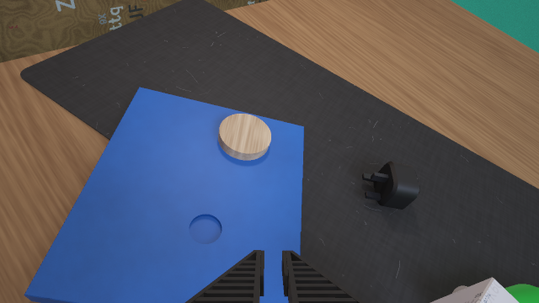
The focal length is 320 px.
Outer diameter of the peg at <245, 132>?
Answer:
approx. 5 cm
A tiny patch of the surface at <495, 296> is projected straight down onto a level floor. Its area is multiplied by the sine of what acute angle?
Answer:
approx. 90°
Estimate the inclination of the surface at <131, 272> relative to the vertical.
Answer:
approx. 90°
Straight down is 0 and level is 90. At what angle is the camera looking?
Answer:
approx. 41°
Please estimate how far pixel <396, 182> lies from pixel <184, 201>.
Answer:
approx. 19 cm
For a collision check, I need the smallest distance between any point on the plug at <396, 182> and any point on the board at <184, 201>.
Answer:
approx. 7 cm
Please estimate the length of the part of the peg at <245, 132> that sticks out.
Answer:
approx. 1 cm
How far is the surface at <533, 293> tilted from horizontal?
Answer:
approx. 47°
